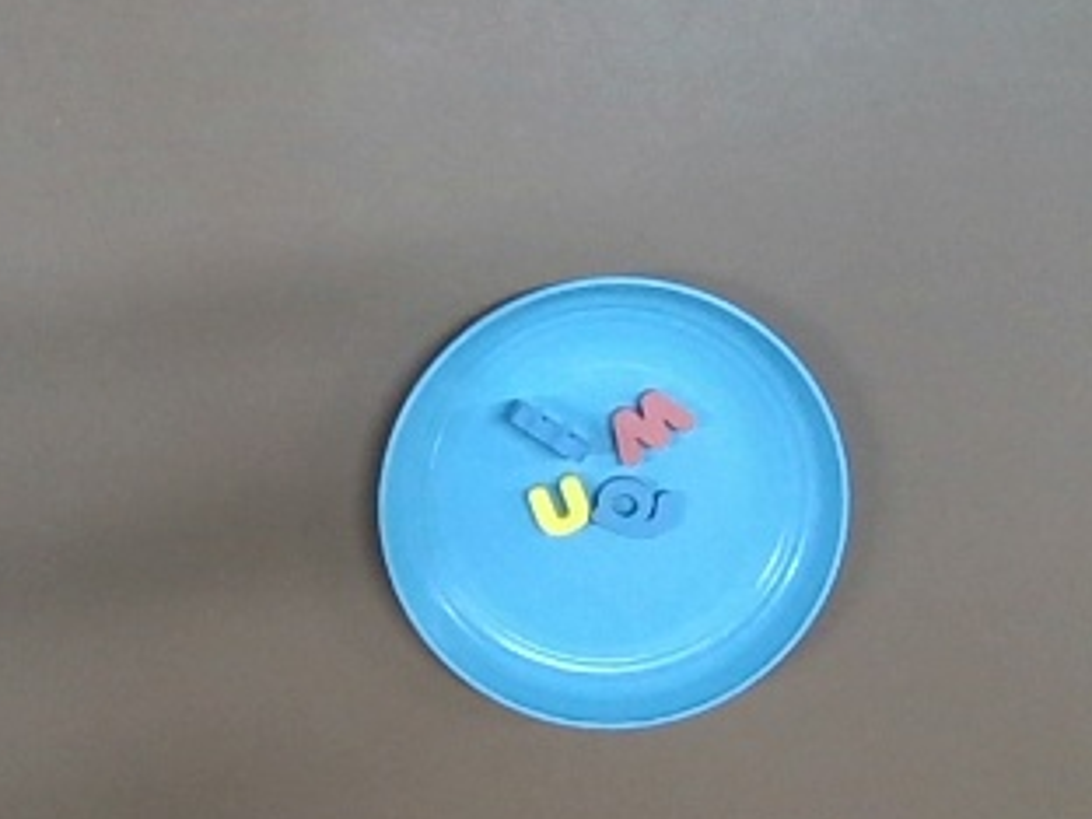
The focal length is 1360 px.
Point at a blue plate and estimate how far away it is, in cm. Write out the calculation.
Location: (614, 488)
Endpoints: (379, 502), (848, 502)
Size in pixels = 848 - 379 = 469 px
True size ~ 19.8 cm
Depth = focal length * true size / size in pixels = 1360 * 19.8 / 469 = 57.4 cm
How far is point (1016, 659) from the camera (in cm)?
60.5
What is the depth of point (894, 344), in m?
0.579
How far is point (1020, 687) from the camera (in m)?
0.607
